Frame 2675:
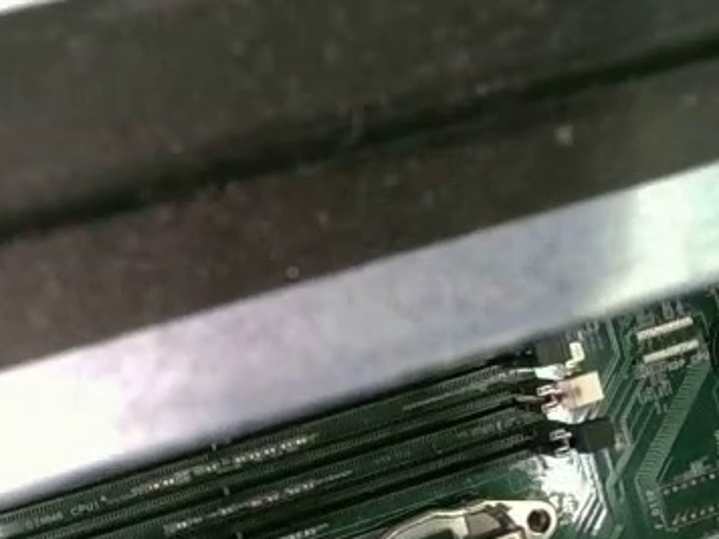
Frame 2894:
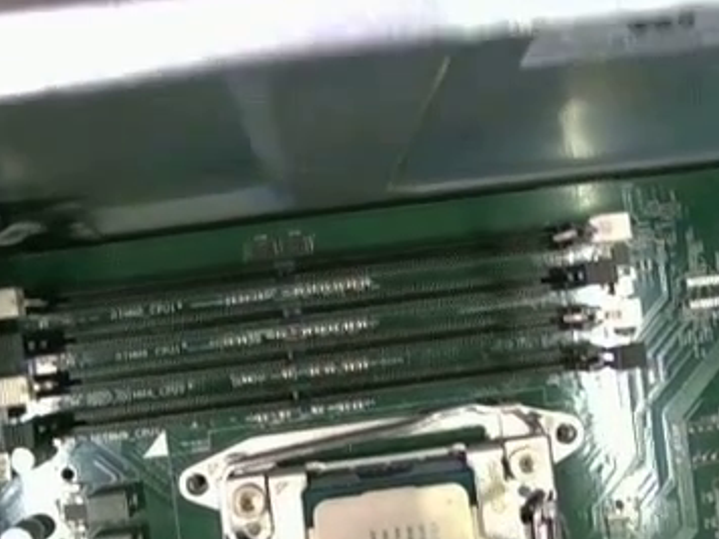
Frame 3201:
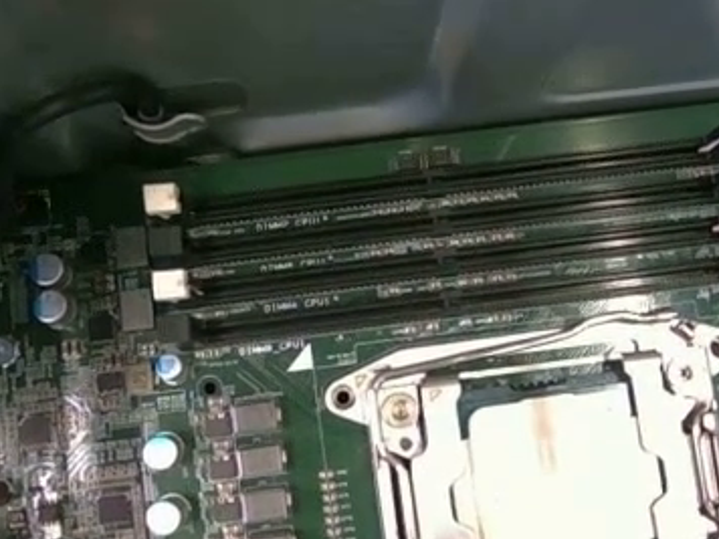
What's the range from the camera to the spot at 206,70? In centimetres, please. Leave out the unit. 16.7
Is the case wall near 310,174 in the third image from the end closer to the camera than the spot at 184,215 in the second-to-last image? Yes.
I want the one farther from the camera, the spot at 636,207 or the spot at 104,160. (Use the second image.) spot at 636,207
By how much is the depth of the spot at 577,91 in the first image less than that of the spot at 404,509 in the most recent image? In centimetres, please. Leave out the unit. 14.9
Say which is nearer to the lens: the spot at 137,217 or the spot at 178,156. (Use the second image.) spot at 178,156
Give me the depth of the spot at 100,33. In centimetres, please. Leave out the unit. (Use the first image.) 3.2
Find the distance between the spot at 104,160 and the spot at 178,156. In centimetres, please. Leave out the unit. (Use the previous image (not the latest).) 1.3
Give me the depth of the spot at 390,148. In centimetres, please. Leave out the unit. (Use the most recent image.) 20.4
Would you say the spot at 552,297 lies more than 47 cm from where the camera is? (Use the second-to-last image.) No.
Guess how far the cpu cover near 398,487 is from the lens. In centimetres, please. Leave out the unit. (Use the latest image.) 18.6
